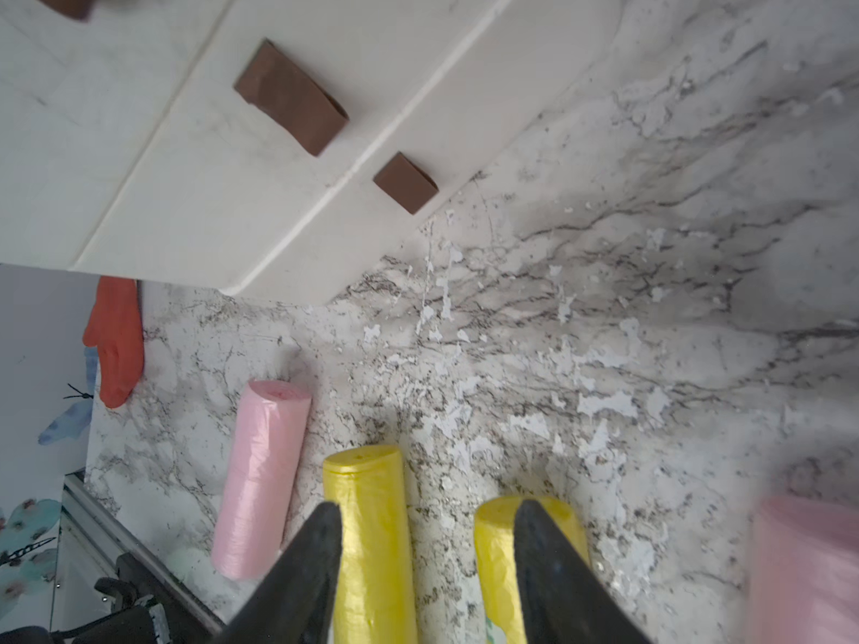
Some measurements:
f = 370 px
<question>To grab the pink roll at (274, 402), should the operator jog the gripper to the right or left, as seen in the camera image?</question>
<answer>left</answer>
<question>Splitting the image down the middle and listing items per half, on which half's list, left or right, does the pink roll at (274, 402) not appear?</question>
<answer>right</answer>
